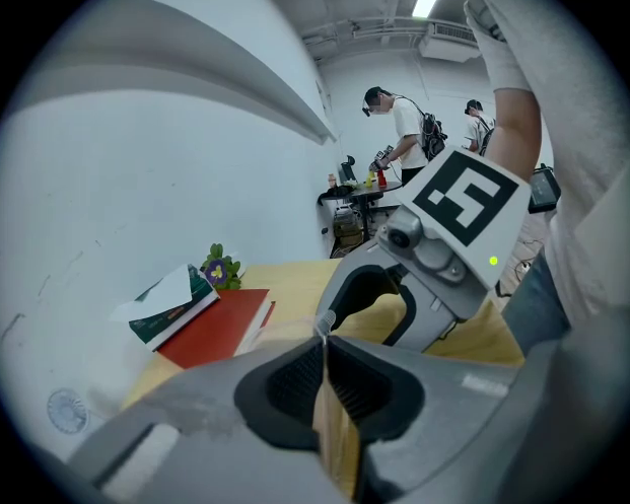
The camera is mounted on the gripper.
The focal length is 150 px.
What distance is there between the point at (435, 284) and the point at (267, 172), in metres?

0.808 metres

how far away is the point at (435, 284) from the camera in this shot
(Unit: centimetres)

8.8 centimetres

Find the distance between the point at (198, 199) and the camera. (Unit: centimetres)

36.8 centimetres

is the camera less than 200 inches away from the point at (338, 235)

yes

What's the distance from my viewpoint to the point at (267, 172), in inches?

27.7 inches

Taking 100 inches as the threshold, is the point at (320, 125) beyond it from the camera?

no

